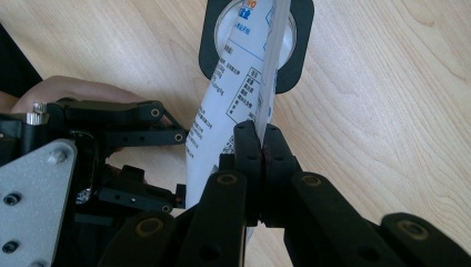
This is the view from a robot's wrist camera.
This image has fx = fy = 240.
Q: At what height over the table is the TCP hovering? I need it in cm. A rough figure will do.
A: The drop is 14 cm.
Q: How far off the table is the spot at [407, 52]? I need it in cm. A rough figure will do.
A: Its height is 0 cm.
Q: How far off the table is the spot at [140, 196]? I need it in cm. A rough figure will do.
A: It's 10 cm up.
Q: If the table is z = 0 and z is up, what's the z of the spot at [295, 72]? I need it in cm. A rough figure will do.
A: It's 8 cm up.
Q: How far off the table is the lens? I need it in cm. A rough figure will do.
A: It's 25 cm up.
